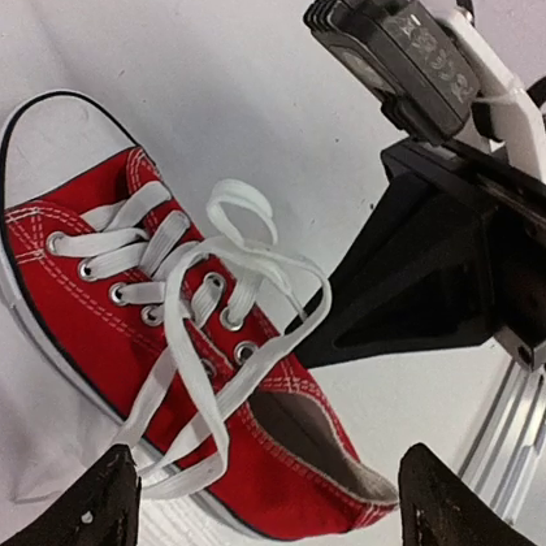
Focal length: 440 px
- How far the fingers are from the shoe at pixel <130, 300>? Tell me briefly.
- The fingertips are 9.9 centimeters from the shoe at pixel <130, 300>.
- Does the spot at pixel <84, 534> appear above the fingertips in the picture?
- No.
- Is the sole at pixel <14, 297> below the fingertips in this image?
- No.
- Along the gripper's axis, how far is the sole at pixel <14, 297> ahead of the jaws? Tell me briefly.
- 7.0 centimeters from the fingertips.
